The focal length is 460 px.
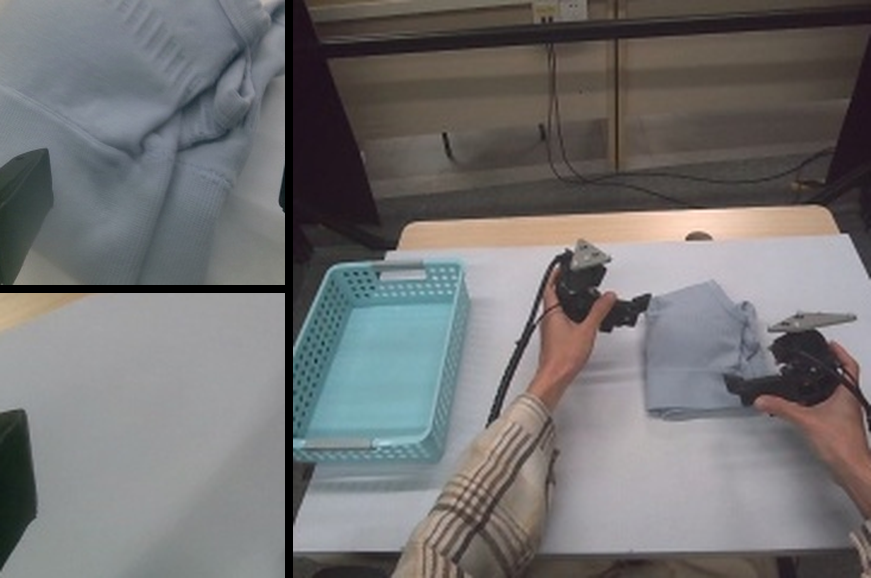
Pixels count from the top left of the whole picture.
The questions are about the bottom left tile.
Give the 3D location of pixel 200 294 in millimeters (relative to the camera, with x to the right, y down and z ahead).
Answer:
(33, -80, 255)

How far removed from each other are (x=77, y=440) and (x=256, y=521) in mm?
76

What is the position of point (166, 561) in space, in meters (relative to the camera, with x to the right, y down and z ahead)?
(0.009, 0.041, 0.155)

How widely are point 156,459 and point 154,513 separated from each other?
0.92 inches

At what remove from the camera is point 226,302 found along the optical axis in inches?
9.85

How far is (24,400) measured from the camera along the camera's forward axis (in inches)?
8.01

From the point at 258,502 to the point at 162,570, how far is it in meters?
0.043

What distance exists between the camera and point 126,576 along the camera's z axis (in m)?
0.152

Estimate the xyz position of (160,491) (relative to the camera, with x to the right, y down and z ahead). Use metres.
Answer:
(0.007, 0.020, 0.172)

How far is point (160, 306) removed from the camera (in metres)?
0.248

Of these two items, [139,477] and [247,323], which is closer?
[139,477]

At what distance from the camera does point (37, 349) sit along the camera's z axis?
8.84 inches

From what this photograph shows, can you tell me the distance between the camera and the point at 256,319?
0.240 meters

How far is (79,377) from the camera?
0.212 m

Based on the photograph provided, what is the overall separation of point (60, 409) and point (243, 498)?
0.280ft

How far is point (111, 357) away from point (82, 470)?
2.58 inches

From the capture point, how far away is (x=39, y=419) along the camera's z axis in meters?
0.196

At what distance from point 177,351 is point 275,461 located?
0.251 feet

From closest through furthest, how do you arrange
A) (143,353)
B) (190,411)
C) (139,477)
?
(139,477) < (190,411) < (143,353)

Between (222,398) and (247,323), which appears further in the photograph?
(247,323)

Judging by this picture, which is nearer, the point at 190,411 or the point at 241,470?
the point at 241,470

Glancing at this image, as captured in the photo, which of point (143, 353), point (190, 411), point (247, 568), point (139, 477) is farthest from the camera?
point (143, 353)

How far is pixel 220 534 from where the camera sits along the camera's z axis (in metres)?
0.161
